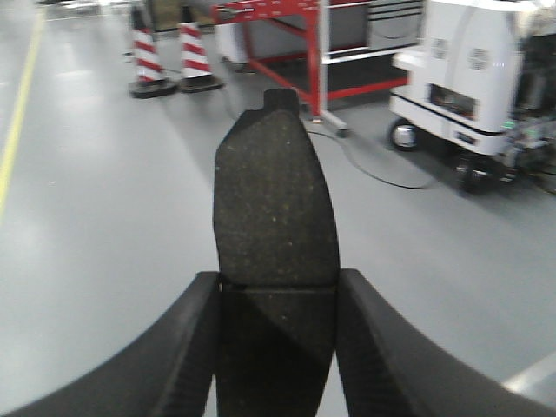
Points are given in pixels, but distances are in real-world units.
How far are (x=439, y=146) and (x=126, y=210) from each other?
160.0 centimetres

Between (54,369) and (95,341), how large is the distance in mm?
133

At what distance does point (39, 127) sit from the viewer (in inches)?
116.22

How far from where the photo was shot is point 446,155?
2197 mm

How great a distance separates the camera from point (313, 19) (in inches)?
98.96

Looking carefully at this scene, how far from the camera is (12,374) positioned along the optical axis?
1.294 metres

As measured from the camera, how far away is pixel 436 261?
5.381ft

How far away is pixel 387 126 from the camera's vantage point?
2740 millimetres

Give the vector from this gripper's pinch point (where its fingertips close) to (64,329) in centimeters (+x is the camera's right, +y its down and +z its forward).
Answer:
(-70.3, 41.7, 131.4)

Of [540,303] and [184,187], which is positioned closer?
[540,303]

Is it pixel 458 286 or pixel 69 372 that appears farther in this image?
pixel 458 286

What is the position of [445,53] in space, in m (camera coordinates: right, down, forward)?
(0.757, -0.638, 1.935)

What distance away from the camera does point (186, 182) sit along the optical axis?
224.1cm

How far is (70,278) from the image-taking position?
164.8 cm

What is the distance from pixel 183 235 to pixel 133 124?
1400mm

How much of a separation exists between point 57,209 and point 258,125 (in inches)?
87.20

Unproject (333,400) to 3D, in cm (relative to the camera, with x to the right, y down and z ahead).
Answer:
(15.1, 55.1, 115.7)

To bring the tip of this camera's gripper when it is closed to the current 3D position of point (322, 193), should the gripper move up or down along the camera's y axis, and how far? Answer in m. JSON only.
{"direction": "up", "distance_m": 0.031}

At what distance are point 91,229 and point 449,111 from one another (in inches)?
67.60

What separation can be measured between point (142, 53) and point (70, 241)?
1.992 metres

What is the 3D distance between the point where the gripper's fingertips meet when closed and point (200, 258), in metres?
1.642

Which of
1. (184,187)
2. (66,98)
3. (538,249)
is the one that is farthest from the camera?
(66,98)

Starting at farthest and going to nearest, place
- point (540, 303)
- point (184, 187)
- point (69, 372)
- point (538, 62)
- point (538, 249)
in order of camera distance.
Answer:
point (184, 187), point (538, 62), point (538, 249), point (540, 303), point (69, 372)

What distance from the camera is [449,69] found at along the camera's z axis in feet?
6.345

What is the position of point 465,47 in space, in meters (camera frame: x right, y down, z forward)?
(0.797, -0.626, 1.823)

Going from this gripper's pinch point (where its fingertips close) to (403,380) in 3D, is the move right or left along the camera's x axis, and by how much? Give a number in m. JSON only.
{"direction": "right", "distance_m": 0.020}
